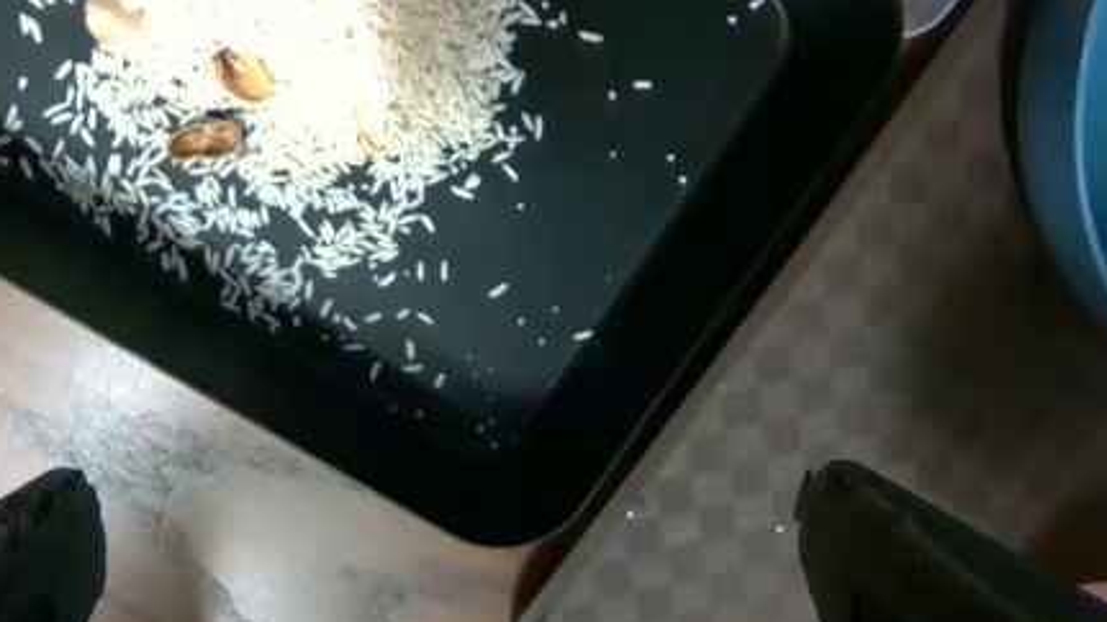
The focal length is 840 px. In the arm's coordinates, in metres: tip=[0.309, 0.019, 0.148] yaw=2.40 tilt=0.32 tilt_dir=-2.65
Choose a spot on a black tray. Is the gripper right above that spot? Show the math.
Black tray: pixel (648, 250)
Going straight down, the gripper lands at: (384, 249)
Offset right in the image ≈ 0.080 m
Offset up in the image ≈ -0.001 m
Image right, in the arm's axes = (cos(yaw), sin(yaw)) = (cos(2.40), sin(2.40)) = (-0.737, 0.675)
Image up, in the arm's axes = (-sin(yaw), cos(yaw)) = (-0.675, -0.737)
Move = offset right · image right + offset up · image up = 0.080 · (-0.737, 0.675) + (-0.001) · (-0.675, -0.737) = (-0.058, 0.055) m
New position = tip + move = (0.309, 0.019) + (-0.058, 0.055) = (0.251, 0.074) m
Length of the move = √((-0.058)² + 0.055²) = 0.080 m
Lined up (within 0.02 m)? 0.080 ≥ 0.02, so no
